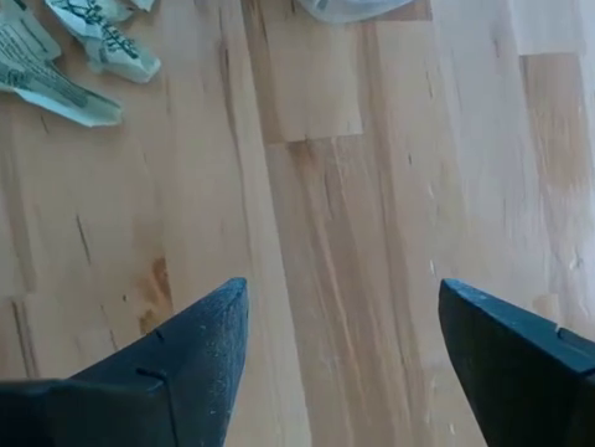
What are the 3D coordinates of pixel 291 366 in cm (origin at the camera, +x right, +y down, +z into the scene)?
(-0.2, 5.8, 16.2)

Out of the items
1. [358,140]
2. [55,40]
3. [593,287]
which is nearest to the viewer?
[55,40]

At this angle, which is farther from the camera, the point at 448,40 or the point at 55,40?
the point at 448,40

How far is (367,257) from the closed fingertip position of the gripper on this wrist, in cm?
6.5

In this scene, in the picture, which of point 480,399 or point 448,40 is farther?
point 448,40

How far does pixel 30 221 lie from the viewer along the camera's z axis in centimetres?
14.4

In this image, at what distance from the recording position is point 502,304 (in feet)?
0.28

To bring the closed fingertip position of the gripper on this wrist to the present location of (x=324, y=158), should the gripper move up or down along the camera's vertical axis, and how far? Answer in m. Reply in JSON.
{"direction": "up", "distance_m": 0.046}

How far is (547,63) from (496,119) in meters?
0.04

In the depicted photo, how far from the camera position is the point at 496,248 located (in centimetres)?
18.6

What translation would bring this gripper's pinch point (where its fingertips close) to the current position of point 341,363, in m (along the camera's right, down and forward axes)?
(0.005, 0.039, 0.058)

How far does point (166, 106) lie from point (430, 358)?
153 millimetres

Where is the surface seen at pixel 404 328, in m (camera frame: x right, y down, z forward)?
(0.047, 0.046, 0.174)

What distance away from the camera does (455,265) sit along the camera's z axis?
0.593 ft

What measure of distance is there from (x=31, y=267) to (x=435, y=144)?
0.558 feet

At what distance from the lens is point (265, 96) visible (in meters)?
0.17

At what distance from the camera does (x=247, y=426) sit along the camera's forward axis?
0.16m

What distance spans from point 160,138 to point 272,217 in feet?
0.17

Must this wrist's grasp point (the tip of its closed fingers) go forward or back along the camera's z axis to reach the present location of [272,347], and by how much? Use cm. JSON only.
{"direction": "forward", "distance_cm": 5.2}

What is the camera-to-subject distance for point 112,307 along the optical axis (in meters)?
0.15

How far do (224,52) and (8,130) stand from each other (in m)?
0.08

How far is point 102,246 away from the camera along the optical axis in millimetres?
149

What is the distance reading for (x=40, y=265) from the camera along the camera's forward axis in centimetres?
14.4

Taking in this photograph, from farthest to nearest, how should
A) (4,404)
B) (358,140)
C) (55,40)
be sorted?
(358,140) > (55,40) > (4,404)

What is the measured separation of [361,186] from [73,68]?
0.12 m

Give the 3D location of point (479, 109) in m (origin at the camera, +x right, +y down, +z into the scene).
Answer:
(0.086, -0.054, 0.187)

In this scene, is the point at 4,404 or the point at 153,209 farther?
the point at 153,209
